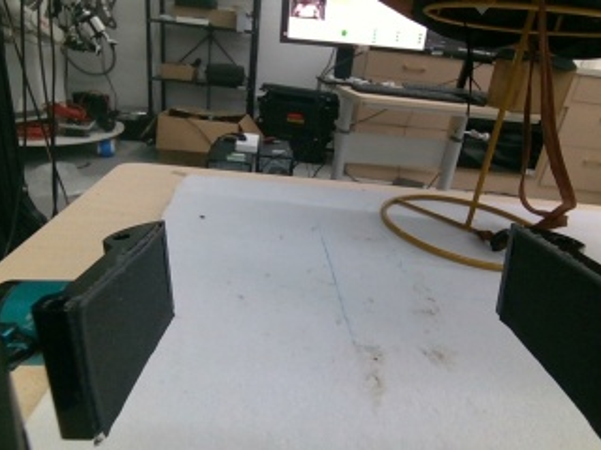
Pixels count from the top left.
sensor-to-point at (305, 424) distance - 172mm
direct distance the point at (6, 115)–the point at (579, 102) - 3027mm
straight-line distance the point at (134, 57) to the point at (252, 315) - 3300mm
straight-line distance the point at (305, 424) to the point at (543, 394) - 123mm
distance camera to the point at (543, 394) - 203mm
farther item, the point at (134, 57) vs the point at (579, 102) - the point at (134, 57)
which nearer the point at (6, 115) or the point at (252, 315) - the point at (252, 315)
